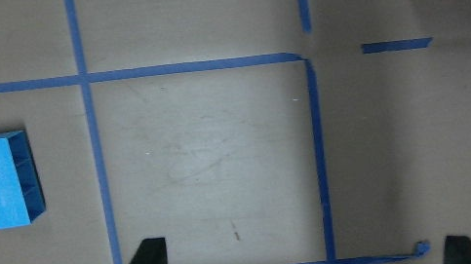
In gripper-forward terms, how far away is the blue block @ column 3, row 180 from the tips, in centimetres?
Approximately 29.5 centimeters.
Looking at the image, how far left or right of the fingertips is the blue block @ column 3, row 180, in centimetres?
Should be 29.2 centimeters left.
